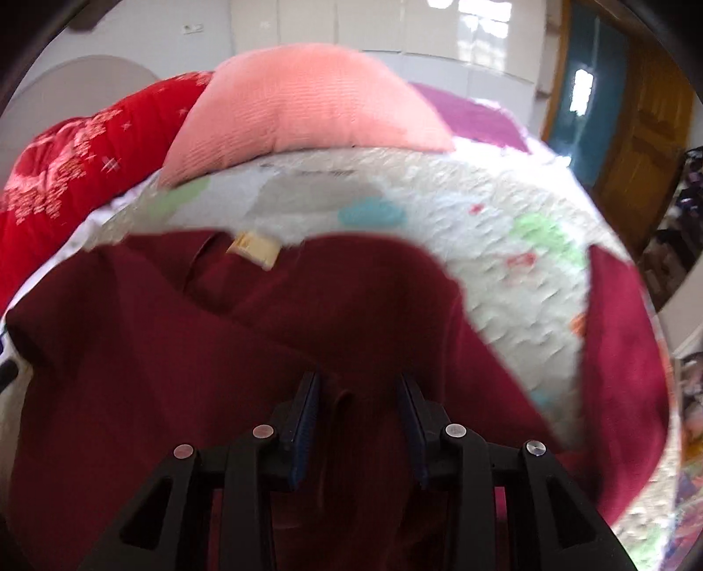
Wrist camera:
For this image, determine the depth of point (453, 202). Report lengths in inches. 9.4 inches
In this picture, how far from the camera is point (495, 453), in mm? 67 millimetres
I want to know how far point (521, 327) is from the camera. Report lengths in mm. 152 millimetres
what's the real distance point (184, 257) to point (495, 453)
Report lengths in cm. 23.1 centimetres
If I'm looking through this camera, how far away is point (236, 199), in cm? 24.7 centimetres
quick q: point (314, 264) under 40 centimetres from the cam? yes
